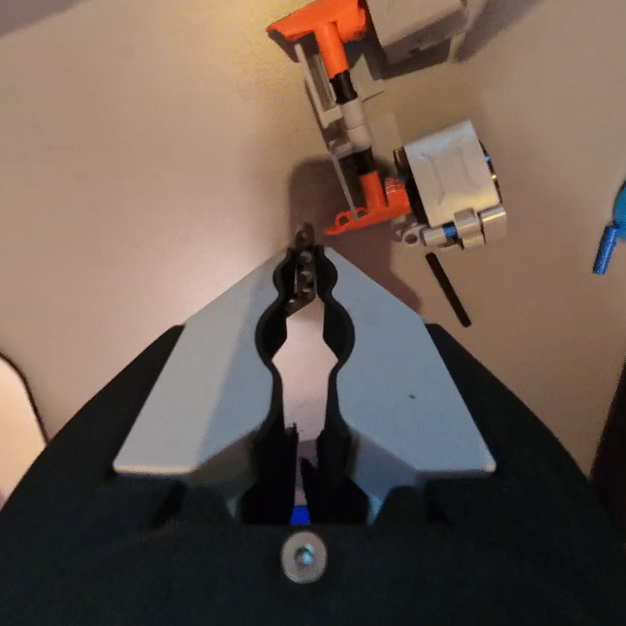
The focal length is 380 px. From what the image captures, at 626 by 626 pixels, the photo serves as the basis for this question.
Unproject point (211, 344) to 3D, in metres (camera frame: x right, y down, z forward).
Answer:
(-0.023, 0.007, 0.089)

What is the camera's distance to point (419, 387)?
0.079m

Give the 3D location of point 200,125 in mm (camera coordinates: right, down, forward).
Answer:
(-47, -79, 155)

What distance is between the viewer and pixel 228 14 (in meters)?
0.137

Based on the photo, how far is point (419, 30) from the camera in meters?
0.111

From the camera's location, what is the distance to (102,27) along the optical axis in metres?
0.137

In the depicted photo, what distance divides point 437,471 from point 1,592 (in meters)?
0.063

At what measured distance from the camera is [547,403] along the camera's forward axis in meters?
0.236

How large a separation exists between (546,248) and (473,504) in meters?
0.167

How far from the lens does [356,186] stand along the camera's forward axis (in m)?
0.162

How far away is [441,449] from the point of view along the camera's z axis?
68 mm

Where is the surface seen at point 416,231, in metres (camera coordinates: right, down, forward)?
(0.040, -0.032, 0.149)

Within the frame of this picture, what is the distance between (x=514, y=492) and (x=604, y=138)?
173 mm

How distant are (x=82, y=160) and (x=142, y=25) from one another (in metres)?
0.060

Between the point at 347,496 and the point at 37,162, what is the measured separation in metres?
0.192

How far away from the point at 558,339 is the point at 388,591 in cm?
20.9

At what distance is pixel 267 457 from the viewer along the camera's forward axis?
7.4 cm

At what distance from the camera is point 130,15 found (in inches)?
5.36
